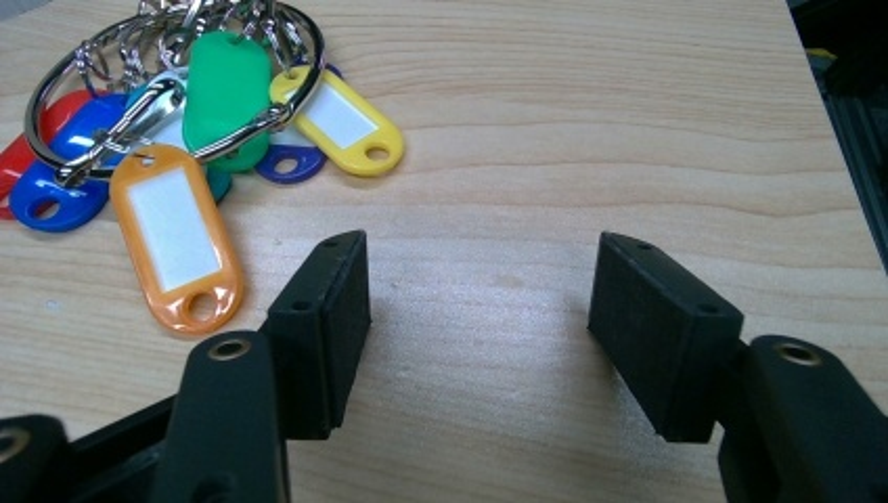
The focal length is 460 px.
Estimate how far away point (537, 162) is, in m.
0.133
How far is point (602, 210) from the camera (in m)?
0.126
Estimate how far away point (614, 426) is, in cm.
9.9
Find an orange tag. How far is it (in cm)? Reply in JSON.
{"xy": [181, 246], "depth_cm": 10.7}
